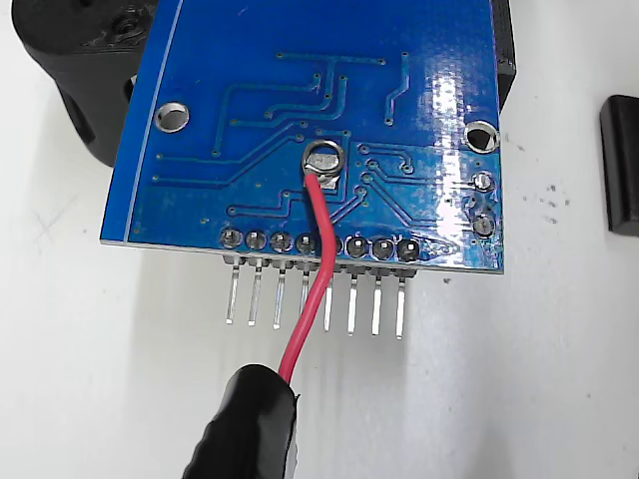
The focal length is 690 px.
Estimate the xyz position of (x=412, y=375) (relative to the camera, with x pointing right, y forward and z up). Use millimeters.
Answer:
(23, 205, -41)

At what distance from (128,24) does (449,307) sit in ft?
0.422

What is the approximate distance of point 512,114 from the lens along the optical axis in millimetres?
237

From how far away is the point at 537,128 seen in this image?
23.5cm

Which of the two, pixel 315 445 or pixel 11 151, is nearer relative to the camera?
pixel 315 445

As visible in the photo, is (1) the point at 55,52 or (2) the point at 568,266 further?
(2) the point at 568,266

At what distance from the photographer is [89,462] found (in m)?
0.196

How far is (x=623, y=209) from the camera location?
21.1cm

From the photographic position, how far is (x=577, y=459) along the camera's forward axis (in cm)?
19.3

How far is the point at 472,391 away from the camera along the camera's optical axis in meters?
0.202

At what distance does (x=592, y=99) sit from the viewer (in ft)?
0.786

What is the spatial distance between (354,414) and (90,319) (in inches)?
3.60

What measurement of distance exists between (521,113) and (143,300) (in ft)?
0.481

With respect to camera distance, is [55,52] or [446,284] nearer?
[55,52]

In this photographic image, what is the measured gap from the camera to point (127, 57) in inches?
6.74

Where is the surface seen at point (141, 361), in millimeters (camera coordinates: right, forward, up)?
(-62, 208, -38)

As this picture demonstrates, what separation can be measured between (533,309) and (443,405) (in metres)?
0.042
